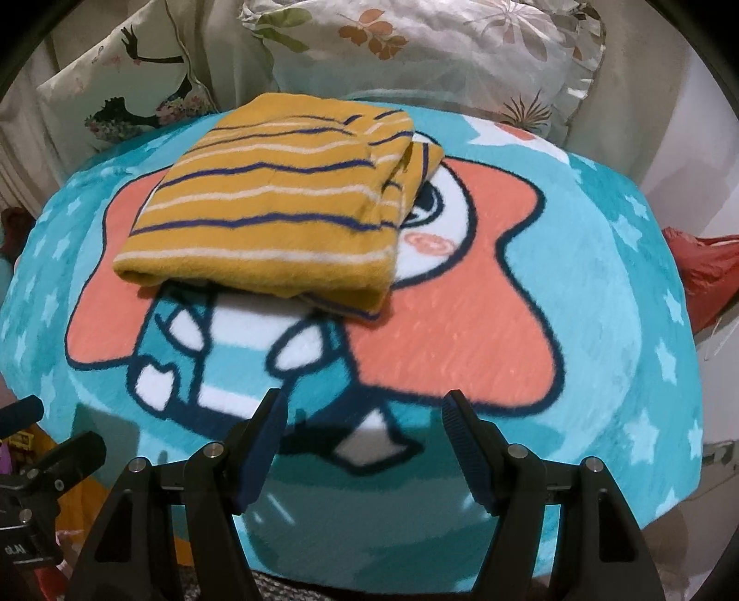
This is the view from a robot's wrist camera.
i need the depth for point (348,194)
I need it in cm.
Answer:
Approximately 14.0 cm
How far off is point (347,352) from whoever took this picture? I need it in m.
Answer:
Approximately 0.167 m
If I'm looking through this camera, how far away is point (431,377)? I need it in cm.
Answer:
Approximately 16.0 cm
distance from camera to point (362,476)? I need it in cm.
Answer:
Approximately 13.7 cm
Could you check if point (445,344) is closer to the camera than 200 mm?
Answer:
Yes
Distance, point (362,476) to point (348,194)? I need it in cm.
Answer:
Approximately 15.0 cm
